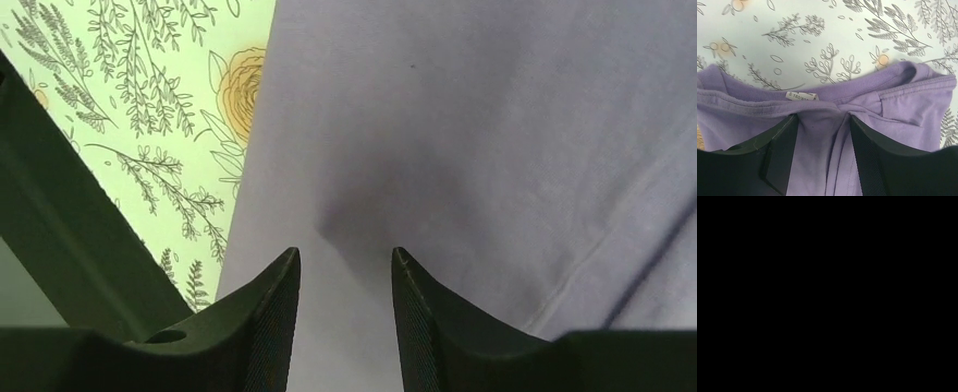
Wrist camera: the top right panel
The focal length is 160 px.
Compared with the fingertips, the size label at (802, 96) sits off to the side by 19 millimetres left.
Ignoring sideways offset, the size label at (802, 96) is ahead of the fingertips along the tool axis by 15 millimetres.
